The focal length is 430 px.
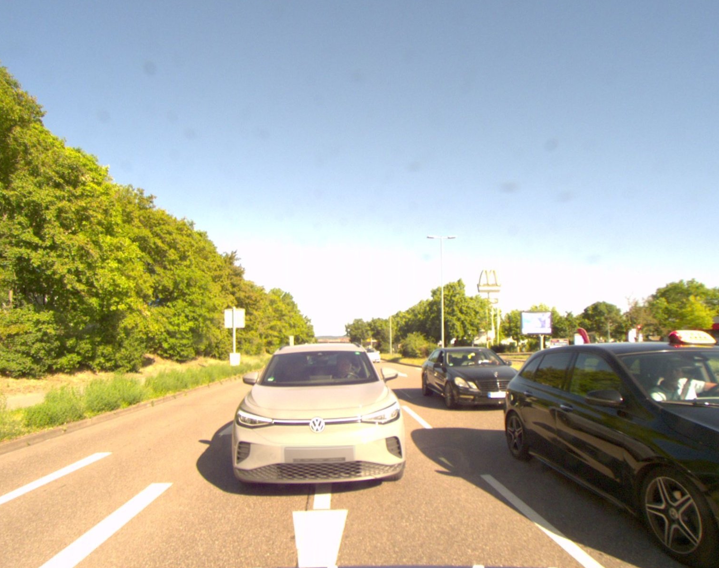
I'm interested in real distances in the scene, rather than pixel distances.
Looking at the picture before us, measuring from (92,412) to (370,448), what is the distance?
811cm

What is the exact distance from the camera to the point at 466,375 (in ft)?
33.5

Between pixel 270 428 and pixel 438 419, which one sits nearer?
pixel 270 428

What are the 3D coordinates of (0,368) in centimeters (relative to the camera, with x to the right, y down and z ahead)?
(-1151, 265, 1286)

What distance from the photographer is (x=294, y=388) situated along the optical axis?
5.20m

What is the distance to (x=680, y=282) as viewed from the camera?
67.2m

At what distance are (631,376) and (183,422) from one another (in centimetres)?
911

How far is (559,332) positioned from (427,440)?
6604 centimetres

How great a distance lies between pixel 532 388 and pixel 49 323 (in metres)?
15.7

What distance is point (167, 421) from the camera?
995 cm

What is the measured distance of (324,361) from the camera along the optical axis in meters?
5.83

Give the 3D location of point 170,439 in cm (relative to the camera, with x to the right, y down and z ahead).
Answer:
(-366, 298, 778)

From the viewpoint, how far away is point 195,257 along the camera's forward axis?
30.4 m

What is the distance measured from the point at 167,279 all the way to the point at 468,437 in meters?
24.3

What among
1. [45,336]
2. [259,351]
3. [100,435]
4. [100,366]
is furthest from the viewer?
[259,351]

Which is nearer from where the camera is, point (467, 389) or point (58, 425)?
point (58, 425)

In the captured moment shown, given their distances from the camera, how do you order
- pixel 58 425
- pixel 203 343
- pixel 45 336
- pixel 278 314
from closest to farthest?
pixel 58 425 < pixel 45 336 < pixel 203 343 < pixel 278 314

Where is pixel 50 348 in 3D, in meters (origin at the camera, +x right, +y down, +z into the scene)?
(-11.06, 2.26, 14.58)

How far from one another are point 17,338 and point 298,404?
14439 millimetres

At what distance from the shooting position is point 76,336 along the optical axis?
56.3 feet

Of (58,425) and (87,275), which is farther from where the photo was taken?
(87,275)

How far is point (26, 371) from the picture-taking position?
1362 centimetres

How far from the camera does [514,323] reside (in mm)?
78887
